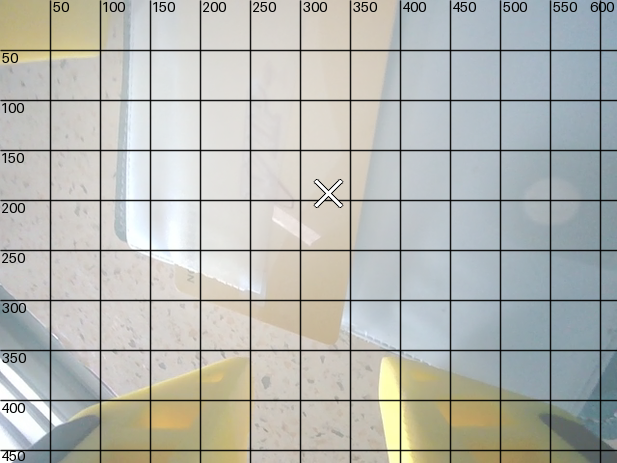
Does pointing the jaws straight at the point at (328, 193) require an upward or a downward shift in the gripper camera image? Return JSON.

{"value": "up"}

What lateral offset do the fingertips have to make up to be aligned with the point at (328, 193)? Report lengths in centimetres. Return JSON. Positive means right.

{"right_cm": 0.3}

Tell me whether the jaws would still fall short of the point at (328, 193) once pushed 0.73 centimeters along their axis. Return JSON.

{"value": true}

